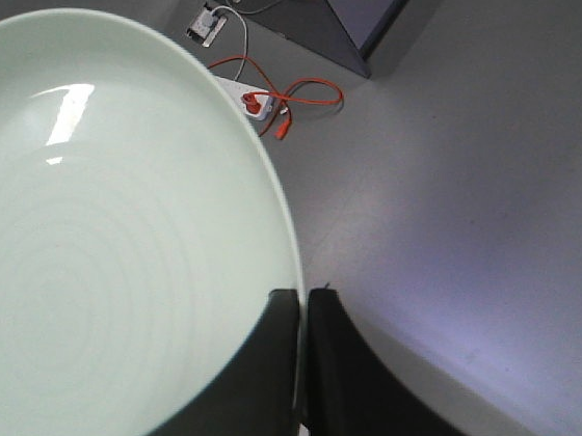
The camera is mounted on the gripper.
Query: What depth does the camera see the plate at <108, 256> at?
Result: 162 mm
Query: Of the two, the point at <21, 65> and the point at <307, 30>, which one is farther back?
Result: the point at <307, 30>
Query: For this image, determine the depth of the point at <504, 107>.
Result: 1123 mm
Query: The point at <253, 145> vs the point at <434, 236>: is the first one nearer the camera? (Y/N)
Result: Y
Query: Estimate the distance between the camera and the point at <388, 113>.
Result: 1244 mm
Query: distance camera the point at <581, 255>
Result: 983 mm
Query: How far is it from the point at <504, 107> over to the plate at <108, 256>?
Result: 1129 mm
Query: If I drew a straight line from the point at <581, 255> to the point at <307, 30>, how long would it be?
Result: 788 mm
